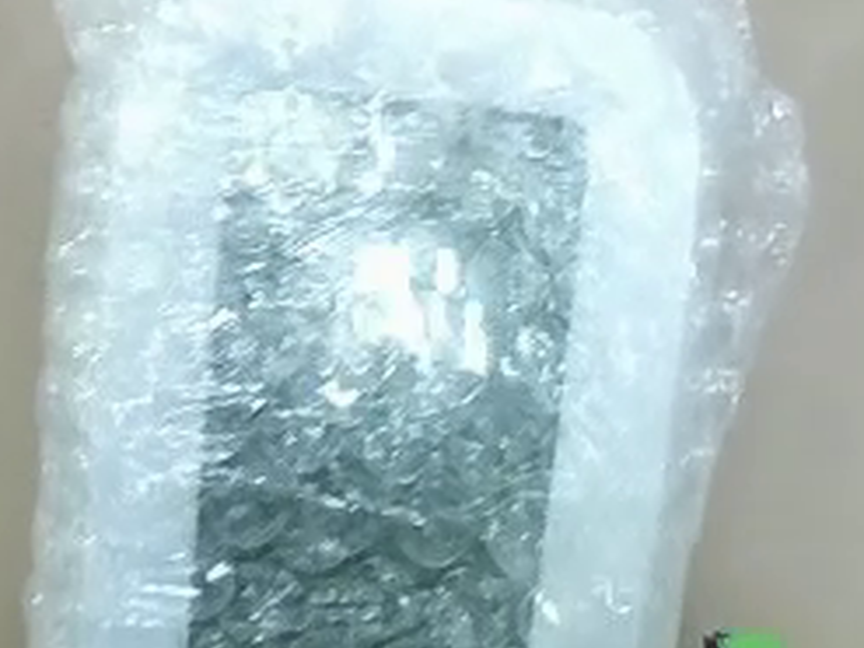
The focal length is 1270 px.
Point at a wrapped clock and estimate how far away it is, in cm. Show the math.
Location: (390, 530)
Edge pixels: (45, 430), (708, 462)
Span in pixels = √((708 − 45)² + (462 − 430)²) = 664 px
Real span ≈ 7.9 cm
Depth = focal length × real span / span in pixels = 1270 × 7.9 / 664 = 15.1 cm
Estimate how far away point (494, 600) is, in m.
0.145
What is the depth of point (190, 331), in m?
0.141
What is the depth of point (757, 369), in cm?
19.4
